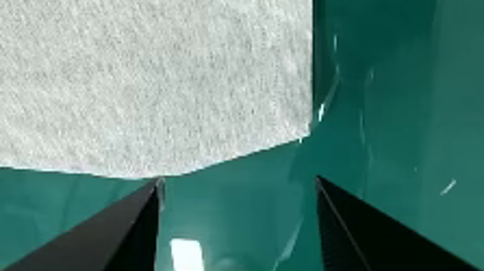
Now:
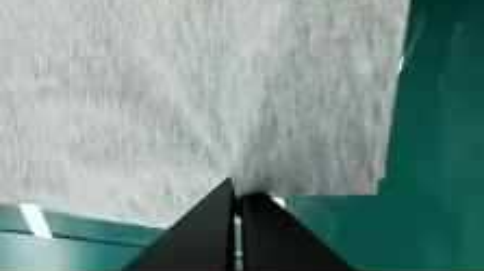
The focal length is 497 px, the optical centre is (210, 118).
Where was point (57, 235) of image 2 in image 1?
out of view
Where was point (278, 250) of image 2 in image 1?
on the gripper
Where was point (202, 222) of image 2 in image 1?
on the gripper
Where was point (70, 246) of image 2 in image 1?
out of view
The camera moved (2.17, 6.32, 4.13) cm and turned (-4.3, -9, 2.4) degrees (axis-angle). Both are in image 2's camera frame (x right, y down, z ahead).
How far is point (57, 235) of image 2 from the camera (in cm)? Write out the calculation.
In image 1: out of view, so can't triangulate
Estimated depth ≈ 35.2 cm
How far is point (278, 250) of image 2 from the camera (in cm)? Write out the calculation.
In image 1: it moves with the camera, so can't triangulate
Estimated depth ≈ 11.4 cm
